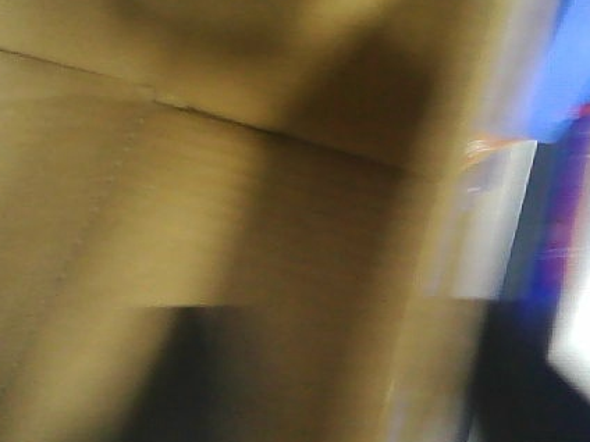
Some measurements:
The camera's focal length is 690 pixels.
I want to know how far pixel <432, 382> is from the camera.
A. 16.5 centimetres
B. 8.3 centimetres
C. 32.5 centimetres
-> A
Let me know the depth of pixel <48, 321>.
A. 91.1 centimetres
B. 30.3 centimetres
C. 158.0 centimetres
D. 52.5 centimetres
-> B
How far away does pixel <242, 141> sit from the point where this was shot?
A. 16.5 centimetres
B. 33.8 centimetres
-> B
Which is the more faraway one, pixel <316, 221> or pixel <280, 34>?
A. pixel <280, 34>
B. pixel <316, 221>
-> B
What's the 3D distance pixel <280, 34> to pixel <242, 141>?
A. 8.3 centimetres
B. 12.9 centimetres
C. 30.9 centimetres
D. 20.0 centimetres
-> A
